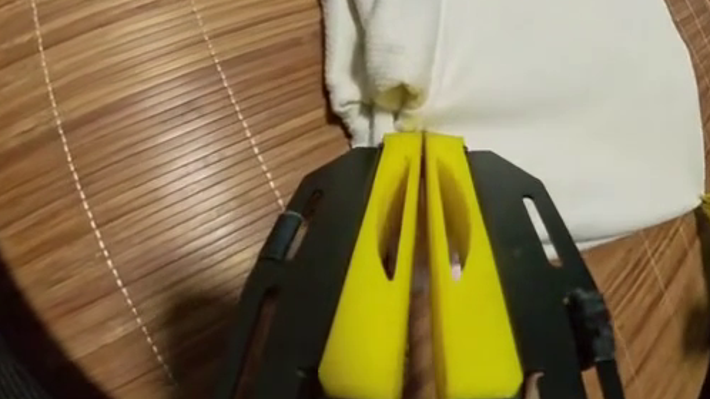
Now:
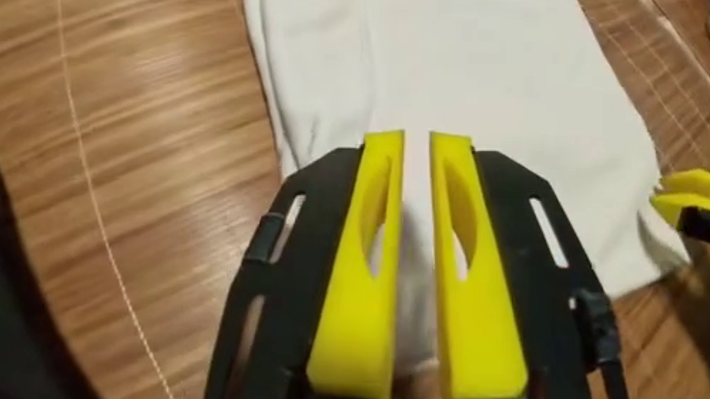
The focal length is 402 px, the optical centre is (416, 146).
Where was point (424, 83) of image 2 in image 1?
out of view
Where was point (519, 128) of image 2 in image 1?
[580, 32]
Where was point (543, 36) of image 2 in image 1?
out of view
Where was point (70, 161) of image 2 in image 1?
[18, 13]
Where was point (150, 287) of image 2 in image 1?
[124, 191]
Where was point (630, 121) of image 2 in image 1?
[675, 50]
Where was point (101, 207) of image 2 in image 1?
[57, 75]
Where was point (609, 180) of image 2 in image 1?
[660, 105]
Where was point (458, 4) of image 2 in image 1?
out of view
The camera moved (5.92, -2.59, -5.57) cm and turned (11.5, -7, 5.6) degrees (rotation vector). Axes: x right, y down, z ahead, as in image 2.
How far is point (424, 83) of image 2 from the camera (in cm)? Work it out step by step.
Same point in image 1: out of view, so can't triangulate
Depth ≈ 30.0 cm
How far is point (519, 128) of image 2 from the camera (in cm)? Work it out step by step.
Same point in image 1: (580, 32)
Lens distortion: too large to triangulate
Depth ≈ 30.4 cm
